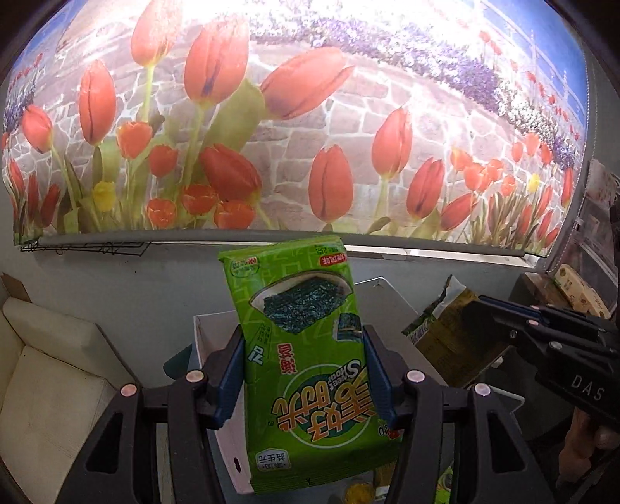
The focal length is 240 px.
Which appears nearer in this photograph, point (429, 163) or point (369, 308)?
point (429, 163)

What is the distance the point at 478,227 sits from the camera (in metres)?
0.35

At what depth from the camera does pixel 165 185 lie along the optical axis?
0.850ft

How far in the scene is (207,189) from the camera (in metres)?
0.27

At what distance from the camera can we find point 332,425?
0.290 ft

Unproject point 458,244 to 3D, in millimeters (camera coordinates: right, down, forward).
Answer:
(281, -43, 373)

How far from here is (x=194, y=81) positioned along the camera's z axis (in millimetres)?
196

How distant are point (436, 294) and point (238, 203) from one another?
46.0 cm

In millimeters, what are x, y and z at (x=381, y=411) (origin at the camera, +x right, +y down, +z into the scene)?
(30, 56, 78)

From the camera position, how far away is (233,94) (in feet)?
0.70

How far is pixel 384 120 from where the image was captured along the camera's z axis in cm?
24.8

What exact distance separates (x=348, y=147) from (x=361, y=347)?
0.25 meters

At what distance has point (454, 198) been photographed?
318 millimetres

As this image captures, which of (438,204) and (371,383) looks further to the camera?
(438,204)

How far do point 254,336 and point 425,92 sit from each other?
0.34 metres

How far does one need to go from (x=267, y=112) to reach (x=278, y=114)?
0.01 m

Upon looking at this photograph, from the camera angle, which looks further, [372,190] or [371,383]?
[372,190]

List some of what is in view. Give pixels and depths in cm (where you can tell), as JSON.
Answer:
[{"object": "green seaweed snack packet", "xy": [306, 349], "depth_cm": 10.8}, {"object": "cream sofa", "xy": [50, 388]}, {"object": "white box", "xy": [200, 330]}, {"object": "tulip mural", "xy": [310, 136], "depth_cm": 25.6}]
